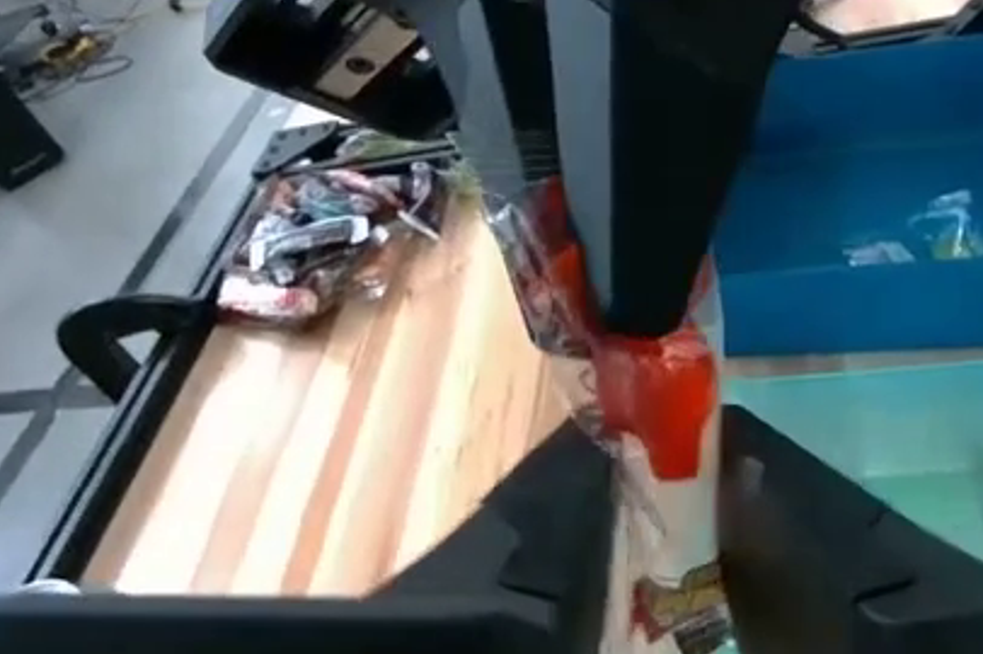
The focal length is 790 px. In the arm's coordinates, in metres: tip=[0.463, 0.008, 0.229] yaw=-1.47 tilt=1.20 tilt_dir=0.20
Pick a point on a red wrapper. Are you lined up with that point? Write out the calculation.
Red wrapper: pixel (664, 405)
Where the gripper would land if lowered straight down: (668, 446)
Error right in the picture ≈ 0.002 m
Error up in the picture ≈ -0.007 m (as if seen from straight overhead; perspective puts the point's pixel above the landing spot)
Picture right, in the arm's axes = (cos(yaw), sin(yaw)) = (cos(-1.47), sin(-1.47)) = (0.101, -0.995)
Picture up, in the arm's axes = (-sin(yaw), cos(yaw)) = (0.995, 0.101)
Move = error right · picture right + error up · picture up = 0.002 · (0.101, -0.995) + (-0.007) · (0.995, 0.101) = (-0.007, -0.003) m
Goal = tip + move = (0.463, 0.008) + (-0.007, -0.003) = (0.456, 0.005) m
Length of the move = √((-0.007)² + (-0.003)²) = 0.008 m
Lined up (within 0.02 m)? 0.008 < 0.02, so yes
